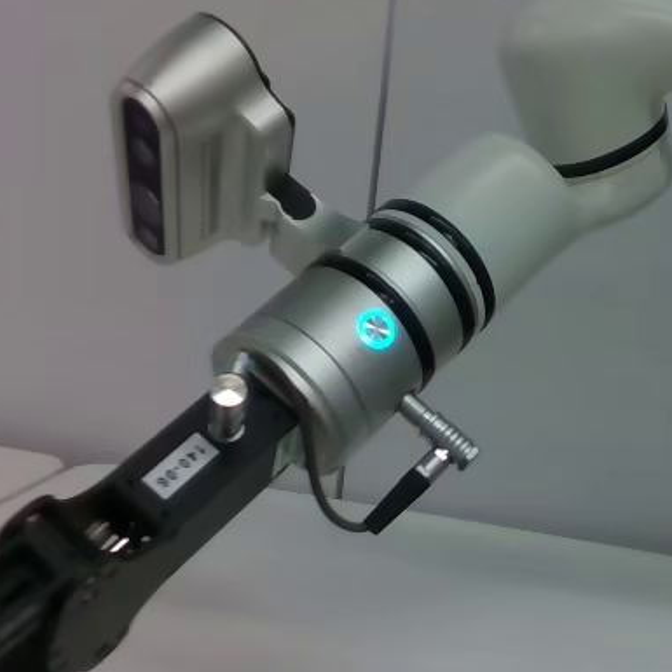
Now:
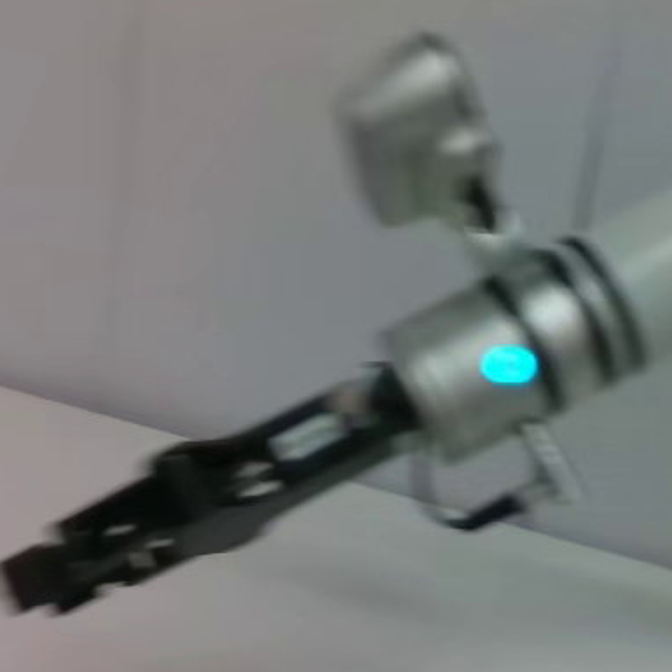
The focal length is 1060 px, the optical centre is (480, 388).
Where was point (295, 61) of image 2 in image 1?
[55, 29]
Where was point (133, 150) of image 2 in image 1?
out of view
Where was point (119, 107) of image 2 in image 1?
out of view
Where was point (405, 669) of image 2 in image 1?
[222, 667]
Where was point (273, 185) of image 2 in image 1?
[44, 164]
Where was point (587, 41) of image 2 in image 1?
out of view
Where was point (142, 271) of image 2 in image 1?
out of view
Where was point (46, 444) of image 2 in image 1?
out of view
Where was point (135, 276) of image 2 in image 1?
out of view
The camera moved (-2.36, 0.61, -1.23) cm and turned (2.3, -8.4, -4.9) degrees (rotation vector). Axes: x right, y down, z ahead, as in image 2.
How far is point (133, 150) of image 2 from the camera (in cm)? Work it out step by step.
Same point in image 1: out of view, so can't triangulate
Depth: about 87.1 cm
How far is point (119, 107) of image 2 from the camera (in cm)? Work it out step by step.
Same point in image 1: out of view, so can't triangulate
Depth: about 86.7 cm
